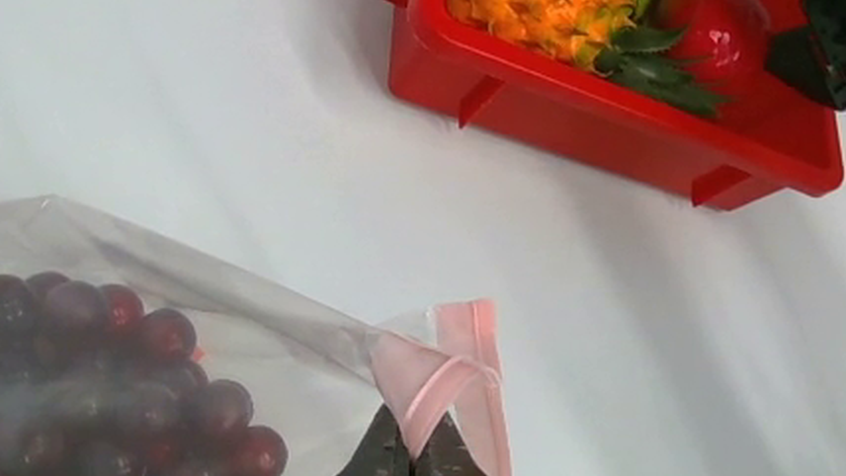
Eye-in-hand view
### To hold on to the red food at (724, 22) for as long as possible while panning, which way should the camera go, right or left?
Right

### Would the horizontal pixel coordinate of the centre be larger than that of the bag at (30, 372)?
Yes

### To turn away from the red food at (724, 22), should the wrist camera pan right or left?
Left

